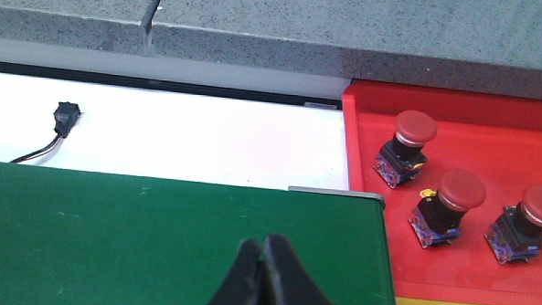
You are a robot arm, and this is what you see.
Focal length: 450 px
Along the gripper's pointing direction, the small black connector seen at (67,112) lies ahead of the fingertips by 365 millimetres.
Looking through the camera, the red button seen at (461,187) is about 364 millimetres away.
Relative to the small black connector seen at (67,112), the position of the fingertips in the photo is lower.
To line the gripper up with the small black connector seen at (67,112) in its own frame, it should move 205 millimetres to the left and 59 millimetres down.
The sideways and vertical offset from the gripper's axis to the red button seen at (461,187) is 162 millimetres to the right and 85 millimetres down.
